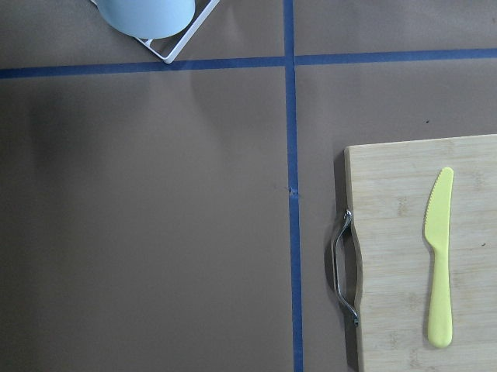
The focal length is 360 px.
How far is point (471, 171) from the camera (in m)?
0.350
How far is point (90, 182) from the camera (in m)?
0.374
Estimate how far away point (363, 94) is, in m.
0.366
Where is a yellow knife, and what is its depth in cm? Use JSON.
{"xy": [437, 220], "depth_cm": 35.1}
